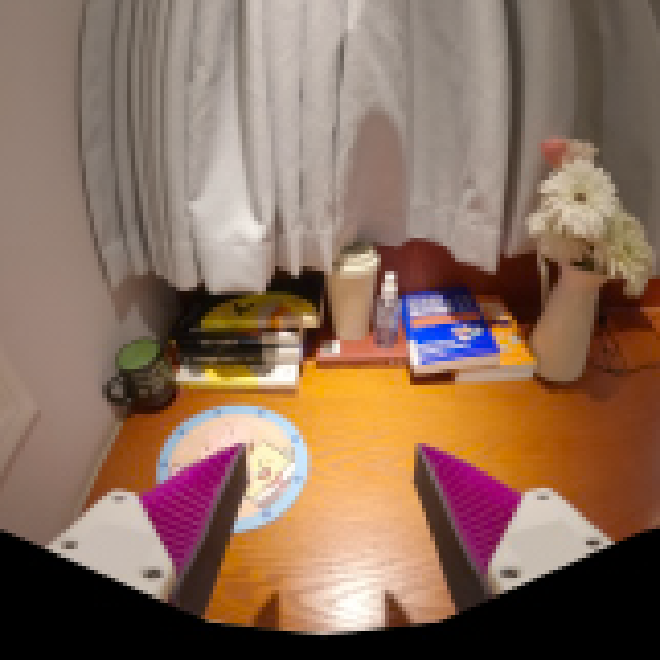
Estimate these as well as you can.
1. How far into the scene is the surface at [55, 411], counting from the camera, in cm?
36 cm.
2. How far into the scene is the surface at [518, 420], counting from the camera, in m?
0.48 m.
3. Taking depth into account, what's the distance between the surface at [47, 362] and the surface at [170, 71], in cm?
40 cm.
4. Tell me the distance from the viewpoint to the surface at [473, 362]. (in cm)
53 cm.
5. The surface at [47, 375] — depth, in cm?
35 cm.
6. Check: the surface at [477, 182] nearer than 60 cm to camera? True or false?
True.
